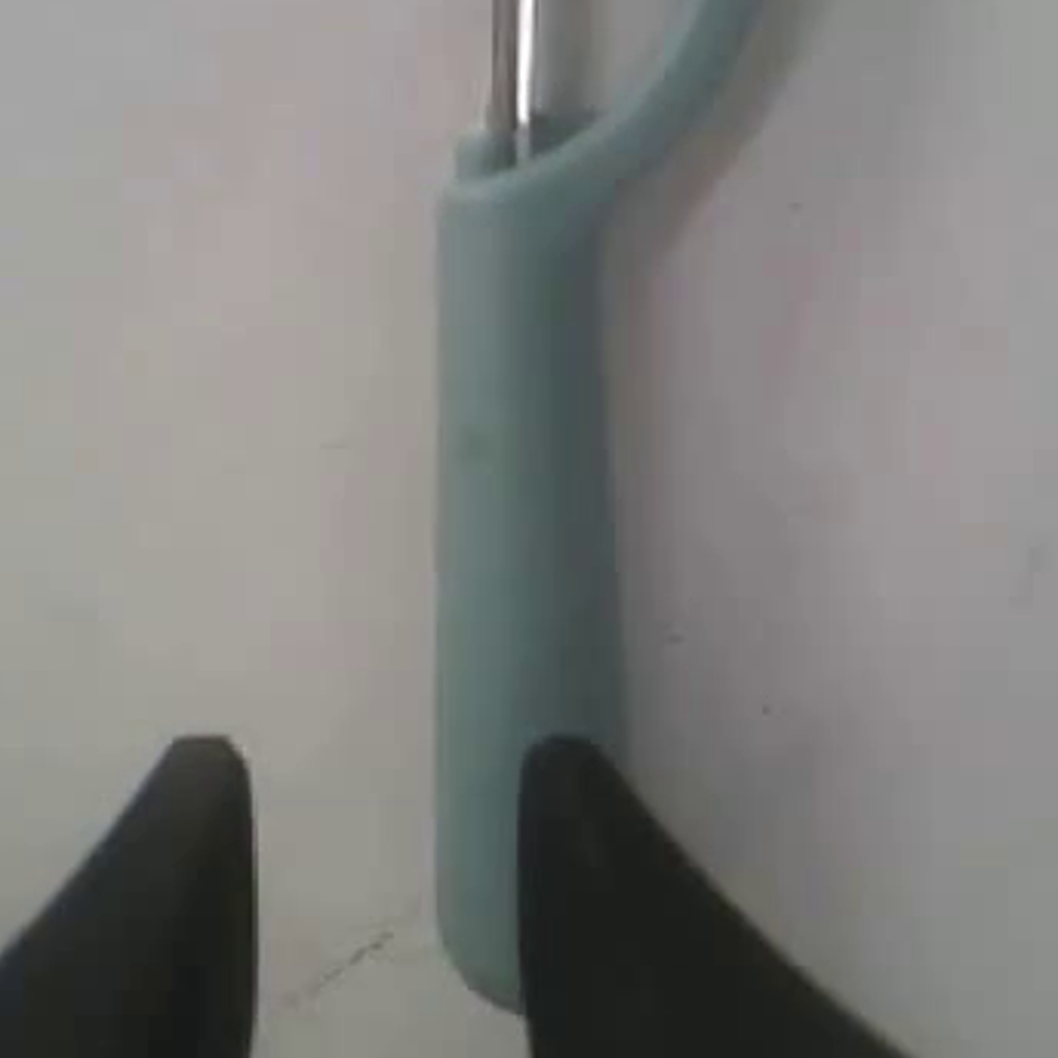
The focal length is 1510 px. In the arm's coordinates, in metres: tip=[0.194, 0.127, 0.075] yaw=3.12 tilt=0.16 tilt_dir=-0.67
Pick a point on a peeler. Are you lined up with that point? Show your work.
Peeler: pixel (524, 515)
Where the gripper would land: (434, 670)
Offset right in the image: about 0.010 m
Offset up in the image: about 0.021 m
Image right, in the arm's axes = (cos(yaw), sin(yaw)) = (cos(3.12), sin(3.12)) = (-1.000, 0.022)
Image up, in the arm's axes = (-sin(yaw), cos(yaw)) = (-0.022, -1.000)
Move = offset right * image right + offset up * image up = 0.010 * (-1.000, 0.022) + 0.021 * (-0.022, -1.000) = (-0.010, -0.021) m
Goal = tip + move = (0.194, 0.127) + (-0.010, -0.021) = (0.184, 0.106) m
Distance to move = sqrt((-0.010)^2 + (-0.021)^2) = 0.023 m
Lined up (within 0.02 m)? 0.023 >= 0.02, so no
